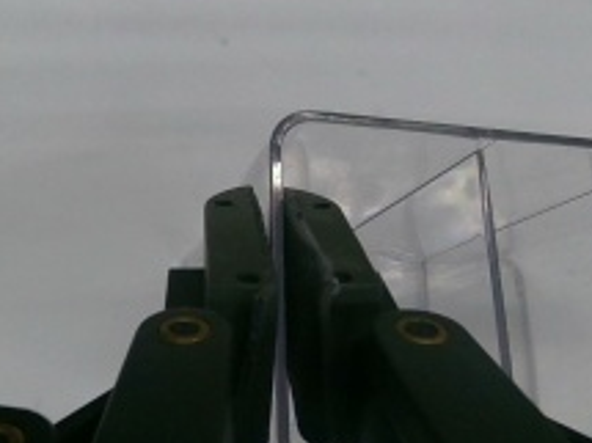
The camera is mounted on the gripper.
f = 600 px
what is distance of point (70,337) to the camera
about 174 mm
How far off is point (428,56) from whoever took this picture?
about 238 mm
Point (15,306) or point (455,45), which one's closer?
point (15,306)
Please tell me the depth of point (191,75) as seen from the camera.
about 205 mm
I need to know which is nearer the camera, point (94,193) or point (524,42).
point (94,193)
